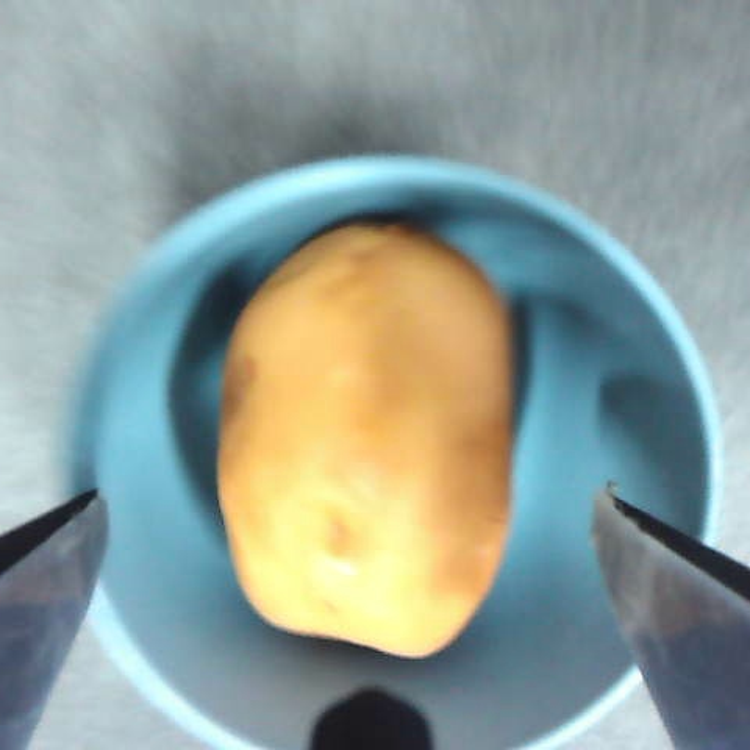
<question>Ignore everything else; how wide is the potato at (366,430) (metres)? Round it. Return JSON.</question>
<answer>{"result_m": 0.06}</answer>
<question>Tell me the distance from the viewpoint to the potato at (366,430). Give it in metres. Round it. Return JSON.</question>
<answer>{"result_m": 0.14}</answer>
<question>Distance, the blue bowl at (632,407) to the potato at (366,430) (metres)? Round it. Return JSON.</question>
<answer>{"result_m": 0.06}</answer>
